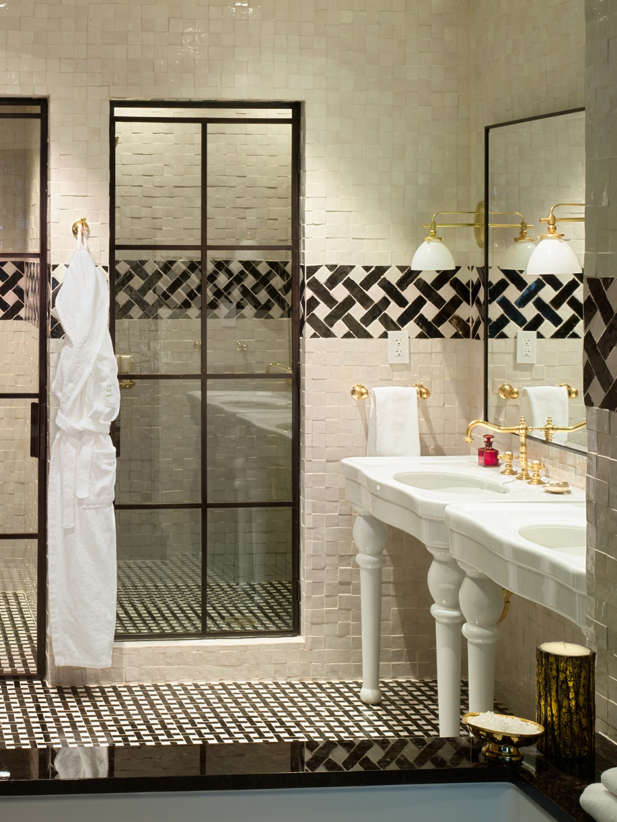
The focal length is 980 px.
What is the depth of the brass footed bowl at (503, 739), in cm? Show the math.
Endpoints: (463, 716), (543, 733)
Physical size ≈ 12.8 cm
Apparent size = √((543 − 463)² + (733 − 716)²) = 82 px
Depth = focal length × physical size ÷ apparent size = 980 × 12.8 ÷ 82 = 153.0 cm
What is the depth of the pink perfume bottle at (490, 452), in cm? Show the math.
Endpoints: (487, 434), (489, 467)
Physical size ≈ 12.2 cm
Apparent size = √((489 − 487)² + (467 − 434)²) = 33 px
Depth = focal length × physical size ÷ apparent size = 980 × 12.2 ÷ 33 = 362.3 cm
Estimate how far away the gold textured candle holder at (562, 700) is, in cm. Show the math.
Endpoints: (566, 642), (566, 759)
Physical size ≈ 18.5 cm
Apparent size = 759 − 642 = 117 px
Depth = focal length × physical size ÷ apparent size = 980 × 18.5 ÷ 117 = 155.0 cm
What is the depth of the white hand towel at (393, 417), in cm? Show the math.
Endpoints: (393, 386), (393, 456)
Physical size ≈ 27.6 cm
Apparent size = 456 − 386 = 70 px
Depth = focal length × physical size ÷ apparent size = 980 × 27.6 ÷ 70 = 386.4 cm
